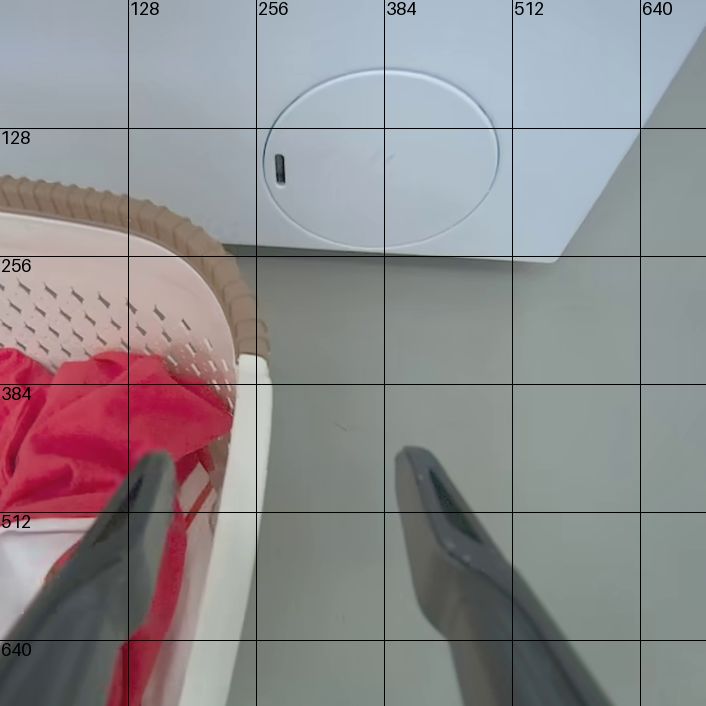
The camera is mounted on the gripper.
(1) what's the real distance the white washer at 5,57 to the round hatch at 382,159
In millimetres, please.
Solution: about 170 millimetres
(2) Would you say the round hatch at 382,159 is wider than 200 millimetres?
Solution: no
